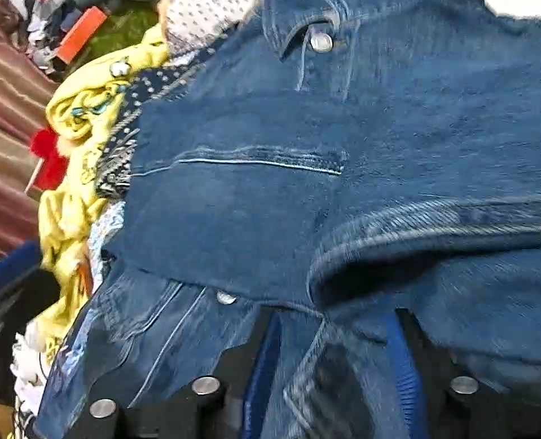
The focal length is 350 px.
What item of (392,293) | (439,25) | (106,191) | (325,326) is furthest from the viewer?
(106,191)

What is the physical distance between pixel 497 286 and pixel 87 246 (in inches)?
21.80

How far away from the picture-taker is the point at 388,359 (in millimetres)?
130

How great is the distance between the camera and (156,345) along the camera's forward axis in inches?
7.72

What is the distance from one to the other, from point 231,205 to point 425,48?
176 millimetres

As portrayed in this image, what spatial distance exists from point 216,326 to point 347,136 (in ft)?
0.454

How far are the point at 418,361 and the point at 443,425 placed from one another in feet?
0.073

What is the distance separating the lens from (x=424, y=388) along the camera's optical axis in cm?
6.8

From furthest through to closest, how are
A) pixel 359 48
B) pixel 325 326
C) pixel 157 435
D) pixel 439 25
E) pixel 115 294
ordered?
pixel 115 294 → pixel 359 48 → pixel 439 25 → pixel 325 326 → pixel 157 435

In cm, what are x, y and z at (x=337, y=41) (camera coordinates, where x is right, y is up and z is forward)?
(4.8, 14.3, 24.9)

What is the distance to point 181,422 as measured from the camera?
0.210 ft

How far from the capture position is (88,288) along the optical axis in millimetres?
484

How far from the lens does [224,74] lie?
0.334 m

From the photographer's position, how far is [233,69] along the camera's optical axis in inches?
12.76

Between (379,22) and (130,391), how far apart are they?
1.011 feet

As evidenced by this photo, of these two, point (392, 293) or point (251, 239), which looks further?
point (251, 239)

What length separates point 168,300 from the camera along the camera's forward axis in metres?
0.229

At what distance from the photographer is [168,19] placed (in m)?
0.569

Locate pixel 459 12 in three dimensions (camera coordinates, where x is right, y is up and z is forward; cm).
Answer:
(13.1, 15.7, 19.6)

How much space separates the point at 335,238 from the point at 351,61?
171 millimetres

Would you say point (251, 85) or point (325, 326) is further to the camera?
point (251, 85)

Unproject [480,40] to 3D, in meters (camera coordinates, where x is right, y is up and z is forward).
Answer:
(0.139, 0.128, 0.185)

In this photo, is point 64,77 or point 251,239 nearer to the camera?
point 251,239
